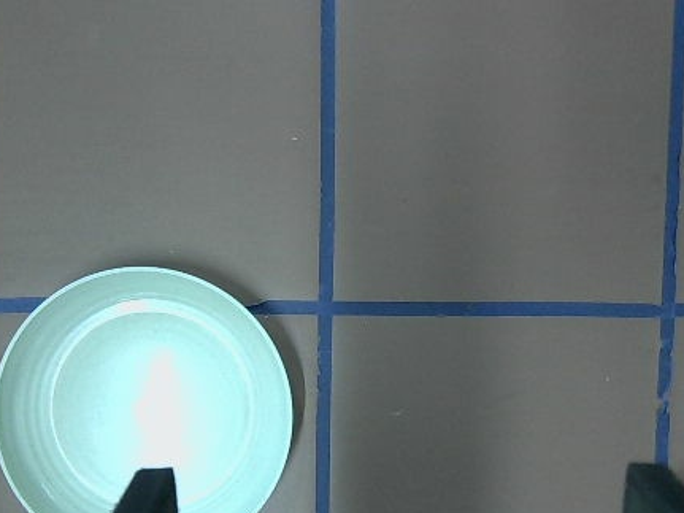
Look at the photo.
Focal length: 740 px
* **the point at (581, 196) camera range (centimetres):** 51
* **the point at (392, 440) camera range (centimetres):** 51
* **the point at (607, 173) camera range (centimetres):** 51
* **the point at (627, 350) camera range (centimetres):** 51
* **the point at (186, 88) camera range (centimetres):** 51
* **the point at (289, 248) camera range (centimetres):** 51
